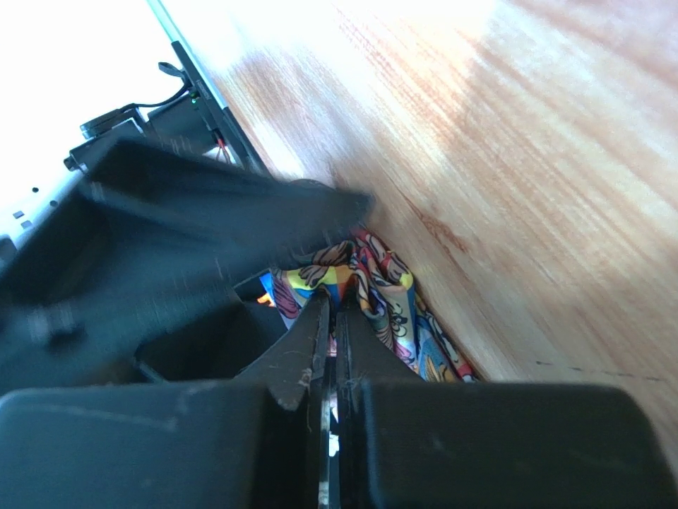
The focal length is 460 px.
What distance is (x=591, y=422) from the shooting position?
0.106ft

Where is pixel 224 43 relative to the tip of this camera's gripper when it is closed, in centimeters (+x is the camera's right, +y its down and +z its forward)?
(-5.9, -12.7, 8.7)

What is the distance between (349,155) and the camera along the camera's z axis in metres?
0.129

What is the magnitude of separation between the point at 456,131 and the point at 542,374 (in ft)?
0.161

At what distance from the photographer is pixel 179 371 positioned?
177mm

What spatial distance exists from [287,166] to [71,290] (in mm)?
153

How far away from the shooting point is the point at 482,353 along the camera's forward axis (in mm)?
113

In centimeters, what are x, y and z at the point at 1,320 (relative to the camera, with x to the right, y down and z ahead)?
(-7.9, 1.6, 10.6)

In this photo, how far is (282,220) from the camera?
119mm

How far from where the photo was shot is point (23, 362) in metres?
0.101

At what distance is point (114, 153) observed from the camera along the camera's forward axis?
13.5 cm

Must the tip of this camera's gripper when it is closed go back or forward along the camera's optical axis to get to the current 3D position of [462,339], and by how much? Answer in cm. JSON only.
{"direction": "back", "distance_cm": 2.9}

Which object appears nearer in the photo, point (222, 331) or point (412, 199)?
point (412, 199)

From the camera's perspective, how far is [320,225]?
0.382ft

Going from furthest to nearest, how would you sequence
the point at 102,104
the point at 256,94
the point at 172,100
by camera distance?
1. the point at 102,104
2. the point at 172,100
3. the point at 256,94

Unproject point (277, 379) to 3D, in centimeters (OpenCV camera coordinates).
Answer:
(-1.1, 2.2, 8.0)

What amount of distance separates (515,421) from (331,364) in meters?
0.067

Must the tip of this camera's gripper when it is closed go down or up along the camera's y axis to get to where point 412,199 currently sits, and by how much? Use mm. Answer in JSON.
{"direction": "up", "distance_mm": 29}

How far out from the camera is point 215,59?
0.303 m

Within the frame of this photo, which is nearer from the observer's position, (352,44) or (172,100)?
(352,44)

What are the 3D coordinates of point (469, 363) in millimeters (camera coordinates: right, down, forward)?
(36, 31, 127)

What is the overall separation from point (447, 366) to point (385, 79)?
3.27 inches

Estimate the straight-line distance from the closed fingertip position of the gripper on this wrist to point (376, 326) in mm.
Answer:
18

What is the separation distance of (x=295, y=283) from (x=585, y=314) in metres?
0.094

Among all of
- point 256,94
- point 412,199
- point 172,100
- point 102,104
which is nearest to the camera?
point 412,199

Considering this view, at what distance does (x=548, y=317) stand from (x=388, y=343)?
2.69 inches
